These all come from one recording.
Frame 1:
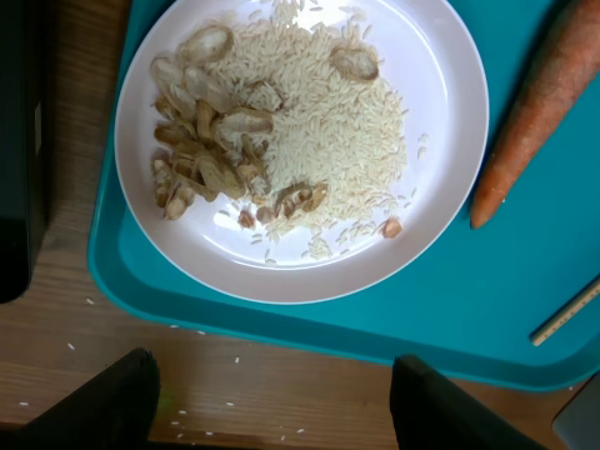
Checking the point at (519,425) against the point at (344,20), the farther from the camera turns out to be the point at (519,425).
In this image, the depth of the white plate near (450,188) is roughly 9.2 inches.
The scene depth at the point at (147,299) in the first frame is 10.1 inches.
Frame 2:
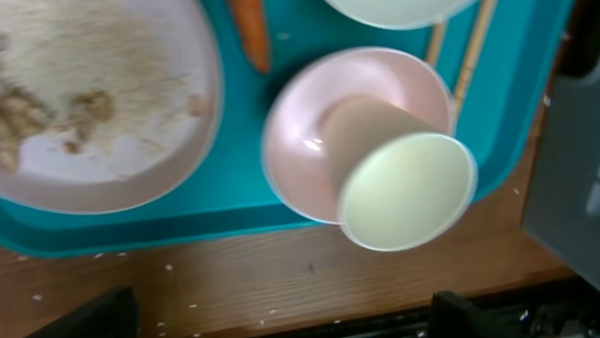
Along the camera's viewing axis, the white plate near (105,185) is 9.9 inches out.
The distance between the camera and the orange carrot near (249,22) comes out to 8.0 inches.
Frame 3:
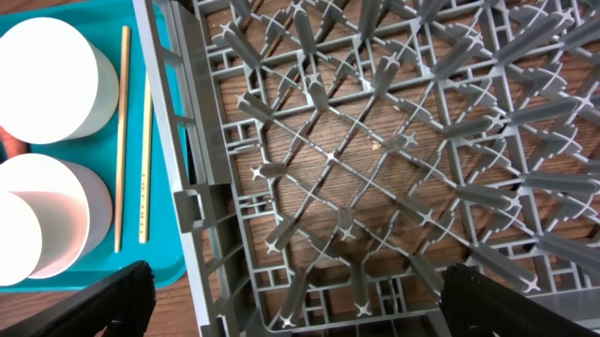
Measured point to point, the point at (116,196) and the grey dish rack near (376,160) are 10.6 inches apart.
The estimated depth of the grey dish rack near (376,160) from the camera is 11.2 inches.
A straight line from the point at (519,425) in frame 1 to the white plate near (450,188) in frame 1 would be 12.6 inches long.
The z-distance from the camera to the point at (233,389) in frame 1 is 12.8 inches.
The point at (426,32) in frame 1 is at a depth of 7.6 inches.
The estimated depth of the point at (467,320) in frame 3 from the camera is 3.2 inches.
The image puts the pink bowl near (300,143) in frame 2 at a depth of 10.0 inches.
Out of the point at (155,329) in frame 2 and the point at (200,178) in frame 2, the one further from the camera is the point at (155,329) in frame 2.
